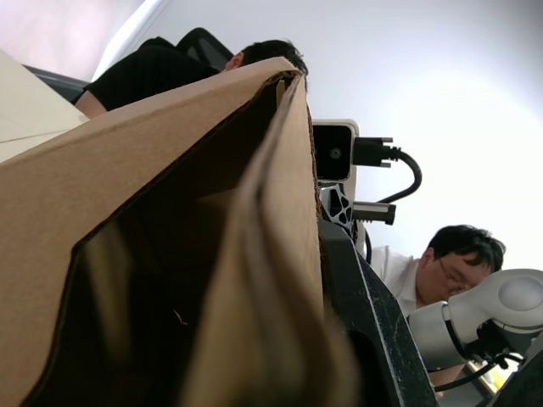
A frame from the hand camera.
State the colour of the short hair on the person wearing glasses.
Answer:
The hair is black.
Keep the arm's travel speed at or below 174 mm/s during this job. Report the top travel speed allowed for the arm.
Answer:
The arm's top allowed travel speed is 174 mm/s.
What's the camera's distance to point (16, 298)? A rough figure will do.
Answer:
Estimated at 5 cm.
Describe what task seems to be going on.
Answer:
A robot arm seems to be handling or reaching around an open cardboard box.
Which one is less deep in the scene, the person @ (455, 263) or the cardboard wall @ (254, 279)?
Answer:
The cardboard wall is the nearer one.
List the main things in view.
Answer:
Cardboard box, two people, robot arm, camera-like device, cables
